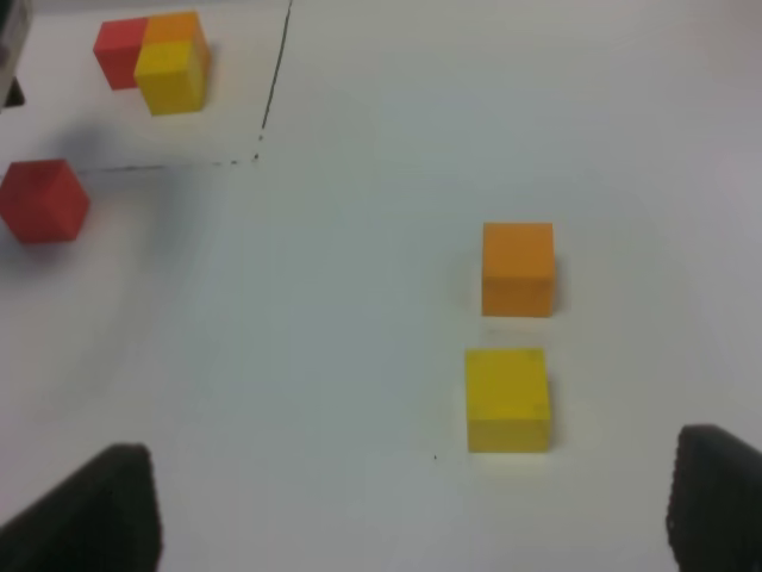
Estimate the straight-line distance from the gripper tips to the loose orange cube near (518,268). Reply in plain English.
The distance from the fingertips to the loose orange cube near (518,268) is 296 millimetres.
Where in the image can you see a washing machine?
There isn't a washing machine in this view.
